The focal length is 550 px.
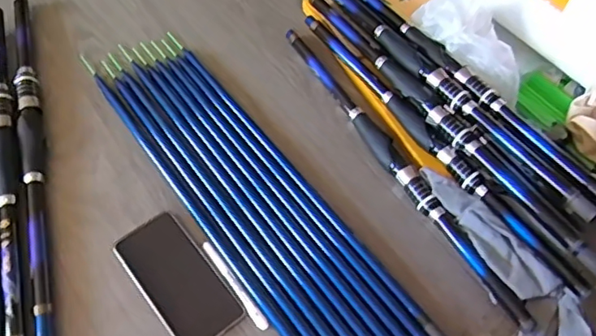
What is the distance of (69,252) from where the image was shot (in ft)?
2.093

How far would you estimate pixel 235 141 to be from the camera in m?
0.722

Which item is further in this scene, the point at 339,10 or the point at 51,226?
the point at 339,10

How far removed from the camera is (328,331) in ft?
1.923

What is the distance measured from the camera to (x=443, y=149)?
26.37 inches

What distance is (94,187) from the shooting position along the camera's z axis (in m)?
0.687

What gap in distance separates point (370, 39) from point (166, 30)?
31.7cm

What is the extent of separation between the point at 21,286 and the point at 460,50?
583 millimetres

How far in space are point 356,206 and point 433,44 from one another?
24.6 cm

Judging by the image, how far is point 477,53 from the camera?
0.696 m

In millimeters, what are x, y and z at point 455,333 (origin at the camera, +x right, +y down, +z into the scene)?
(170, 179, 590)

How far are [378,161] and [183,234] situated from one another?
0.855ft

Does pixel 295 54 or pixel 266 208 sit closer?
pixel 266 208

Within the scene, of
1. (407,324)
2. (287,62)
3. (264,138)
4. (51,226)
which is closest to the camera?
(407,324)

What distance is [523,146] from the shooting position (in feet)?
2.059

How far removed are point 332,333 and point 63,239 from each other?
0.324m

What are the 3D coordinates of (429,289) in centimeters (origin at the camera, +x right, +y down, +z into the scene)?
(14.9, 13.8, 62.0)

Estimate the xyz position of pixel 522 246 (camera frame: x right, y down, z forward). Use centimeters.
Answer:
(25.6, 8.9, 61.4)

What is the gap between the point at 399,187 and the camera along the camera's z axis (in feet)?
2.257

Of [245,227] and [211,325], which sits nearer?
[211,325]

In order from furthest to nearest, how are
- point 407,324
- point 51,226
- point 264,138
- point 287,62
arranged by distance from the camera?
point 287,62, point 264,138, point 51,226, point 407,324

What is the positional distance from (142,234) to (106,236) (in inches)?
1.69

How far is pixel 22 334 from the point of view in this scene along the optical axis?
0.574m
